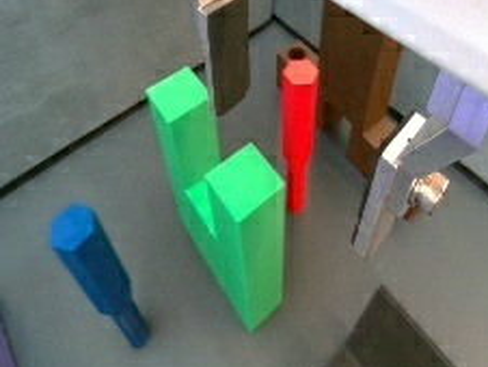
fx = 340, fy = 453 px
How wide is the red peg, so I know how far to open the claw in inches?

0.8 inches.

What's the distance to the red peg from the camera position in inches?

8.3 inches.

